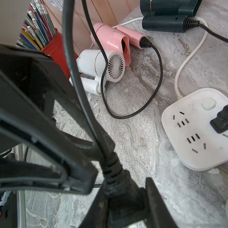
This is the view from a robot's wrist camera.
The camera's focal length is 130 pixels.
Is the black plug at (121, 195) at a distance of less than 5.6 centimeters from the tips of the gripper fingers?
Yes.
